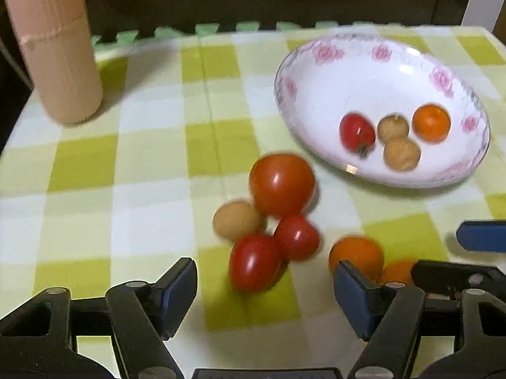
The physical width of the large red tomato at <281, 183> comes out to 4 centimeters.
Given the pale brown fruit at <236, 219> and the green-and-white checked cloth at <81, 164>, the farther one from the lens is the green-and-white checked cloth.
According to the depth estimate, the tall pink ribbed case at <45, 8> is 20 centimeters from the camera.
